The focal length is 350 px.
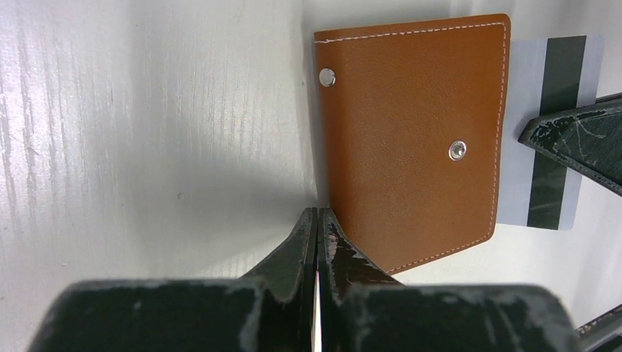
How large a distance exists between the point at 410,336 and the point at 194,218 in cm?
11.1

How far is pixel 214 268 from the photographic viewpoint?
13.8 cm

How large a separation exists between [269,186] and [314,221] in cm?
2.5

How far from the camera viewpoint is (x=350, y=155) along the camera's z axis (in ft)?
0.44

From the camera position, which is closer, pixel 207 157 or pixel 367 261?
pixel 367 261

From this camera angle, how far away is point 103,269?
0.12 m

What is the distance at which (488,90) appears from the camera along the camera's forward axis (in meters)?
0.14

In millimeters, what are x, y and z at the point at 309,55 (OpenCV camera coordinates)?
(-1, -45, 131)

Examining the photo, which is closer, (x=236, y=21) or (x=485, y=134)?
(x=236, y=21)

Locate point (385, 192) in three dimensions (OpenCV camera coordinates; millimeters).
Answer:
(30, 7, 143)

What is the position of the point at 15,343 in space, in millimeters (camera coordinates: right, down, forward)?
(-92, 52, 113)

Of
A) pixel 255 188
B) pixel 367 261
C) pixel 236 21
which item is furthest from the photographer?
pixel 255 188

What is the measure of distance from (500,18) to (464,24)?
0.02m

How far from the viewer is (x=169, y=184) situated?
0.12m

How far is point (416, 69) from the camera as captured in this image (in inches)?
5.17

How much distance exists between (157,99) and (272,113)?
39mm

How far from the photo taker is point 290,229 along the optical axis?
0.15m

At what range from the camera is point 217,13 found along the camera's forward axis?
0.11 m

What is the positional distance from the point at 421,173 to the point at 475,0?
8.9cm

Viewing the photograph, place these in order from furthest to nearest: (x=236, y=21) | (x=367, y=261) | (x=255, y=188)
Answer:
1. (x=255, y=188)
2. (x=236, y=21)
3. (x=367, y=261)

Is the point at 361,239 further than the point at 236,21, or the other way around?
the point at 361,239

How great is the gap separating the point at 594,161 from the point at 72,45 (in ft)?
0.61

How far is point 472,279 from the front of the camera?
0.753 feet
